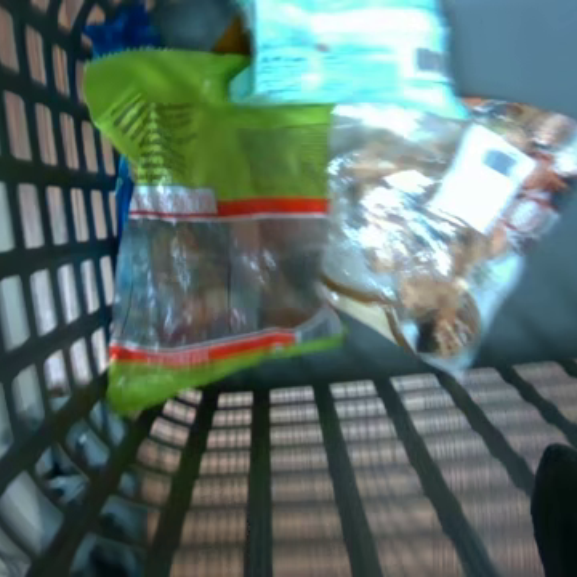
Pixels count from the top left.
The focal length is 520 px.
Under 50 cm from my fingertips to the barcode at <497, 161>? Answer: Yes.
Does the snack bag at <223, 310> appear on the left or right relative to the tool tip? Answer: Looks like left.
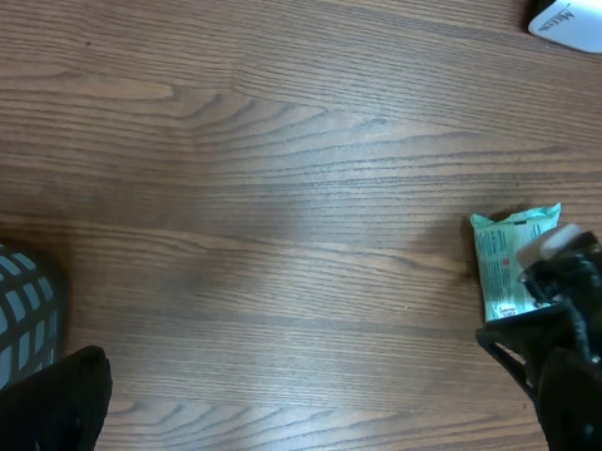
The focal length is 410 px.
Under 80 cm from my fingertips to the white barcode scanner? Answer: Yes.
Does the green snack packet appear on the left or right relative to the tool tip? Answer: Looks like right.
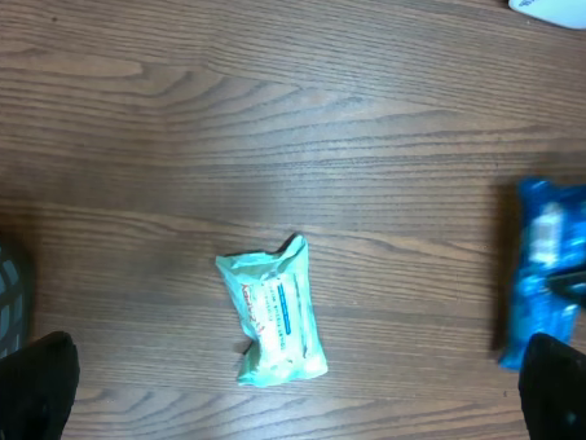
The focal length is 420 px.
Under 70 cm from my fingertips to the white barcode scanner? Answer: Yes.
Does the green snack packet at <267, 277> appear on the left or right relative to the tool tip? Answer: Looks like left.
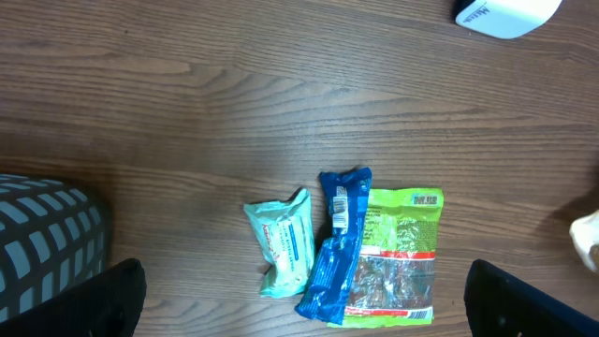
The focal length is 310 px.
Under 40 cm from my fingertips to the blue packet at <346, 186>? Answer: Yes.
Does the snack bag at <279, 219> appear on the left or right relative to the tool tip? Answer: Looks like left.
